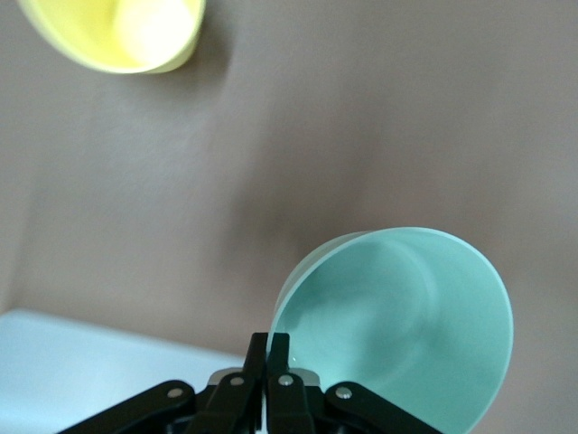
> Can you see the bowl? Write 1 for yes and 0 for no.
1
> Report the depth value at point (x=161, y=389). In millimeters, please. Tell me briefly.
The camera depth at point (x=161, y=389) is 110 mm.
> depth from camera for point (x=226, y=250)
In millimeters, please. Tell me briefly.
The range from the camera to point (x=226, y=250) is 261 mm.
